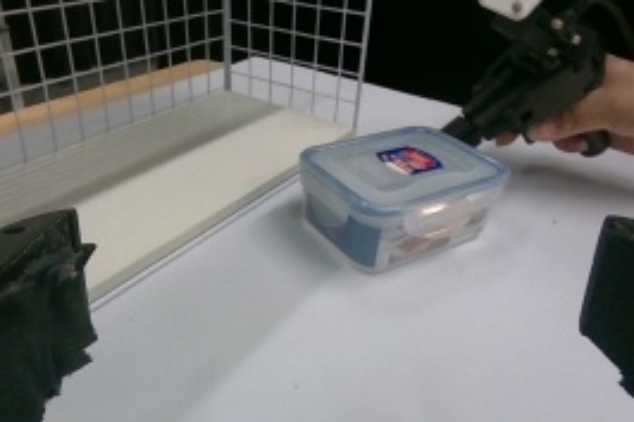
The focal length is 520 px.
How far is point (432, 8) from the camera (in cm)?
72.7
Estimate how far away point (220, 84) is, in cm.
56.4
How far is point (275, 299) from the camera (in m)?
0.295
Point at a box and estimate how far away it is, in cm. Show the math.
Location: (403, 187)
Edges: (303, 218), (506, 175)
Size in pixels = sqrt((506 - 303)^2 + (218 - 175)^2) = 208 px
Real size ≈ 13.4 cm
Distance = focal length * real size / size in pixels = 520 * 13.4 / 208 = 33.5 cm
